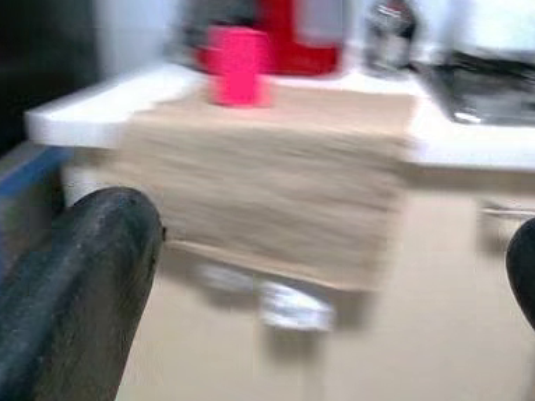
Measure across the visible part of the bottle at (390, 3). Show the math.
Real size ≈ 6.9 cm
Edge pixels: (376, 0), (415, 10)
Size in pixels = √((415 - 376)² + (10 - 0)²) = 40 px
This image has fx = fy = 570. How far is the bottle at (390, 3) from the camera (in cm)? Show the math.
Distance = focal length · real size / size in pixels = 570 · 6.9 / 40 = 98.3 cm
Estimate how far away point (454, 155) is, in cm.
57.9
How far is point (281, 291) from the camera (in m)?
0.636
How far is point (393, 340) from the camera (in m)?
0.674
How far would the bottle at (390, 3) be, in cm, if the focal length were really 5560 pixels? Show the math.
Distance = focal length · real size / size in pixels = 5560 · 6.9 / 40 = 959.1 cm
